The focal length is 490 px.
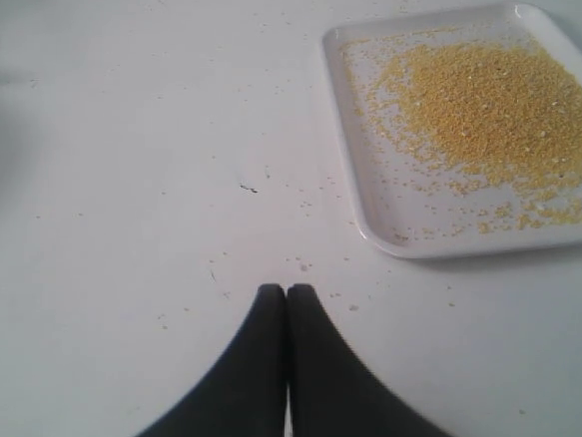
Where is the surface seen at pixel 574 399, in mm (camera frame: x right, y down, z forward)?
(123, 78, 224)

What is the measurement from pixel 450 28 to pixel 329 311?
0.294m

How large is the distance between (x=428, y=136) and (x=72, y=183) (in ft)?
0.826

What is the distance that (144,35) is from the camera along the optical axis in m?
0.485

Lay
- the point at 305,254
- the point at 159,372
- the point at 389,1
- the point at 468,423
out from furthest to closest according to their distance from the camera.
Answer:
the point at 389,1 > the point at 305,254 > the point at 159,372 > the point at 468,423

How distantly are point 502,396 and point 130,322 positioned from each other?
0.612 feet

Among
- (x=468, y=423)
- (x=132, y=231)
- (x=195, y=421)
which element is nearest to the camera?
(x=195, y=421)

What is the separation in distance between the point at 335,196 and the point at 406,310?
8.9 centimetres

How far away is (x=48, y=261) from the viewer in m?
0.301

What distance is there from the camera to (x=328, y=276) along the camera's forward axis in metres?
0.276

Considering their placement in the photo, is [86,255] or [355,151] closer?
[86,255]

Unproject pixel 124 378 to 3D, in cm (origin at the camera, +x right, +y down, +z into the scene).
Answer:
(-8.3, 7.9, 24.9)

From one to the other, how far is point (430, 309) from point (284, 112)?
0.632 feet

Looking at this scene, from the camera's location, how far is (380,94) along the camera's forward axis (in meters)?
0.374

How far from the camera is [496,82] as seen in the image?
1.201ft

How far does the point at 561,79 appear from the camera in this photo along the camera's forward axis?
0.365 meters

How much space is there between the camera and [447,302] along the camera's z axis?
0.853ft

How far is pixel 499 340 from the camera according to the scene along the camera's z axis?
0.244 metres

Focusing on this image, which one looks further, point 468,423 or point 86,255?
point 86,255

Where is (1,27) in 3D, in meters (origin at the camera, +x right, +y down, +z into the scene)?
(-0.320, -0.212, 0.530)

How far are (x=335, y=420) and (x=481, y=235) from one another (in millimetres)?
240

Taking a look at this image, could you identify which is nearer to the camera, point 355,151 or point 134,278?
point 134,278

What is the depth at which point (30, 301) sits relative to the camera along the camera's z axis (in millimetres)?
283
